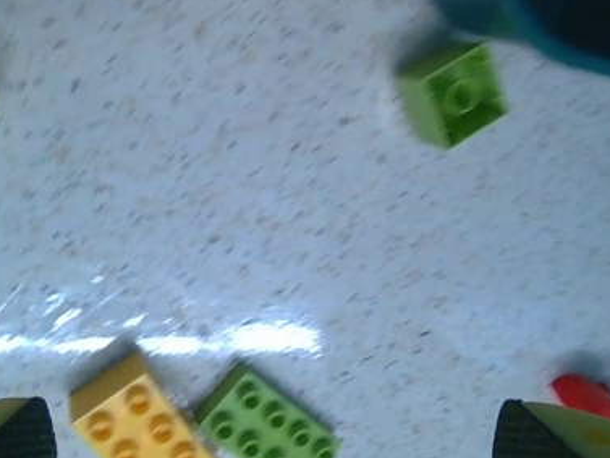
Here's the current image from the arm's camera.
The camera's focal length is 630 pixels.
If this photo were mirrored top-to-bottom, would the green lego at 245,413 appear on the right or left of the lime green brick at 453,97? Left.
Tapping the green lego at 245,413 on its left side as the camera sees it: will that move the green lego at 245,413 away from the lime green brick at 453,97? No.
